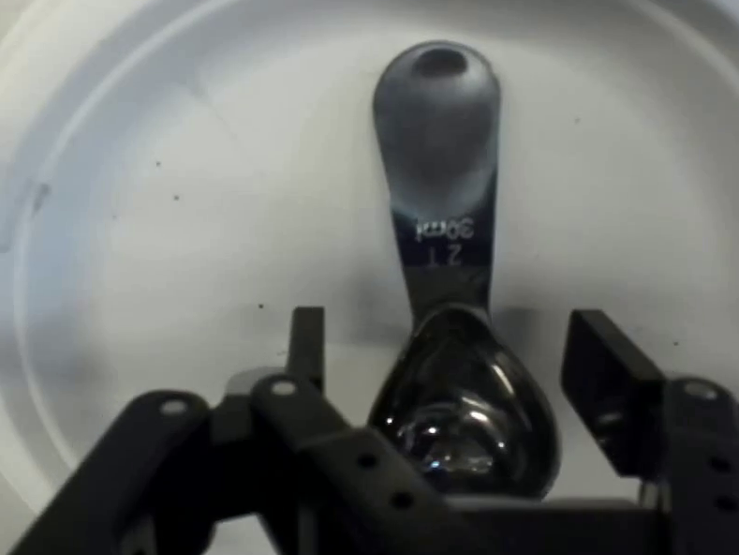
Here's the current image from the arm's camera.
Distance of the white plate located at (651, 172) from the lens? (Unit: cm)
roughly 16.4 cm
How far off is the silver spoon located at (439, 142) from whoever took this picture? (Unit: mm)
roughly 156 mm
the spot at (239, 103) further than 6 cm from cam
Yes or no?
yes
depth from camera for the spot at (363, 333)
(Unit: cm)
roughly 18.4 cm
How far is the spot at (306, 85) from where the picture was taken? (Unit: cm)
roughly 15.1 cm
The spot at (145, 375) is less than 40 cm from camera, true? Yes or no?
yes
